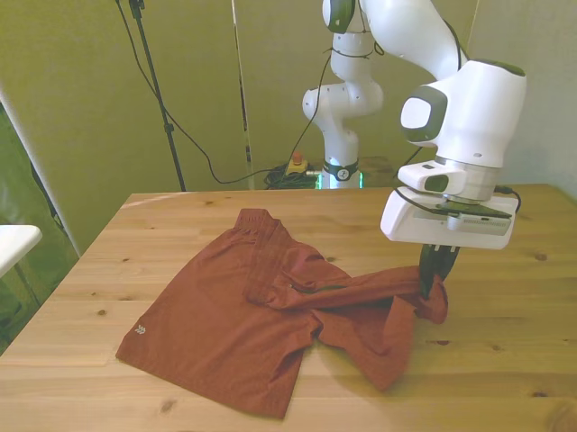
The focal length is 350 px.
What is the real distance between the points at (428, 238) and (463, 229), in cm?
5.3
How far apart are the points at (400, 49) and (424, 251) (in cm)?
37.0
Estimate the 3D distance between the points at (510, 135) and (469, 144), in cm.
4.9
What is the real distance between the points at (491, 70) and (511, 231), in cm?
23.4
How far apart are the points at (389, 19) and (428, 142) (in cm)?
24.8
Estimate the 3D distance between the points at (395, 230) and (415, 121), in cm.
16.6
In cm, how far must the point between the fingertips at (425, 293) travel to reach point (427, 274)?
4.3
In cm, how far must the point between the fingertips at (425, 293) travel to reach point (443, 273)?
4.7
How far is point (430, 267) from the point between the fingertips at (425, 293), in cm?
5.5
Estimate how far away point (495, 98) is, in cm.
42.5
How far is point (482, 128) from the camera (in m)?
0.44
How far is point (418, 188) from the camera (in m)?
0.46
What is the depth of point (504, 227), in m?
0.51
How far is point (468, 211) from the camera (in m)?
0.50
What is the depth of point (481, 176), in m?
0.45
